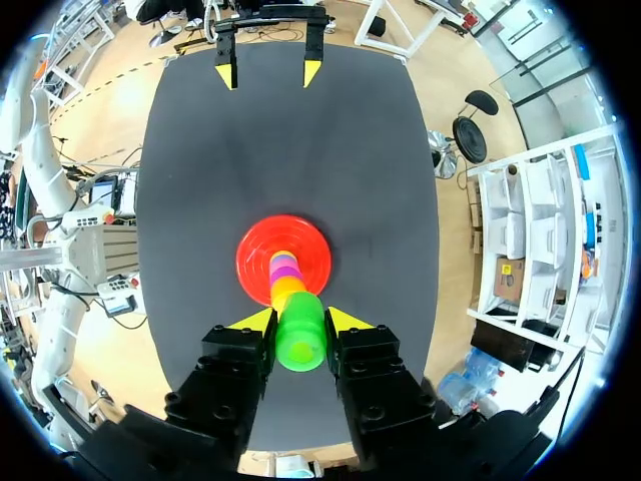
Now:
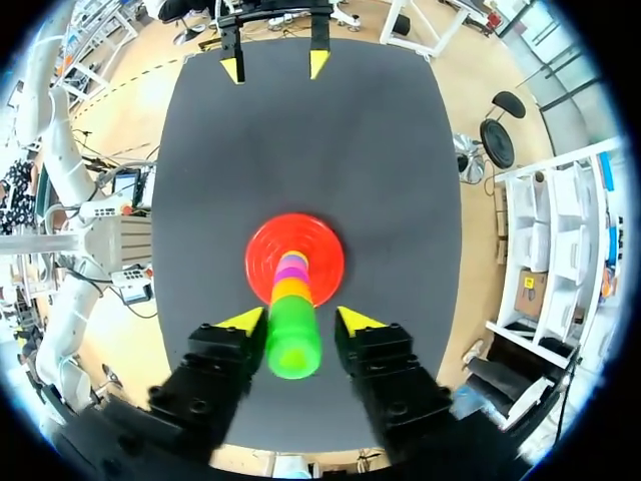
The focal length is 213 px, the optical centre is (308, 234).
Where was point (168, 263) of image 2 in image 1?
[156, 271]
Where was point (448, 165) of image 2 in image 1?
[424, 163]
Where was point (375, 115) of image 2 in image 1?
[355, 118]
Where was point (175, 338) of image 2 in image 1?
[169, 347]
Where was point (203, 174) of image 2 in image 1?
[188, 180]
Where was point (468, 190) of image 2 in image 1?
[441, 185]
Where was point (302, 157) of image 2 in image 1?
[287, 160]
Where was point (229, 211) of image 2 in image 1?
[217, 216]
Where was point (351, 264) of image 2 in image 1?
[337, 261]
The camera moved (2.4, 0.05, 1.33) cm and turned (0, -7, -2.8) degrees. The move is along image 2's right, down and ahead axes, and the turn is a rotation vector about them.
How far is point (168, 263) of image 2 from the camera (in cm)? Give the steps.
In image 1: (156, 271)
Lens distortion: too large to triangulate
Estimated depth ≈ 37.6 cm
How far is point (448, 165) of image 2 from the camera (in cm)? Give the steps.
In image 1: (424, 163)
Lens distortion: too large to triangulate
Estimated depth ≈ 36.5 cm
